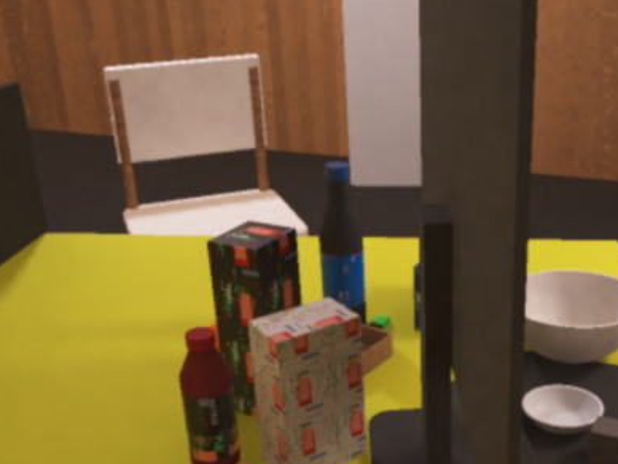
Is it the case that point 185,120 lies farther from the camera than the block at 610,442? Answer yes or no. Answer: Yes
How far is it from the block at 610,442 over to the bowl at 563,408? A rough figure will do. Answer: About 0.12 m.
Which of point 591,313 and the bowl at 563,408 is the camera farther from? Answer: Point 591,313, I'd say.
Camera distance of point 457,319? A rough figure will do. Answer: Estimated at 0.76 m.
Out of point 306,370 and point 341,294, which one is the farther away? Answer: Point 341,294 is deeper.
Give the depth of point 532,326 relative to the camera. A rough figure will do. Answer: Depth: 1.03 m.
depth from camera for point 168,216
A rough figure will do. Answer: It's about 2.45 m away.
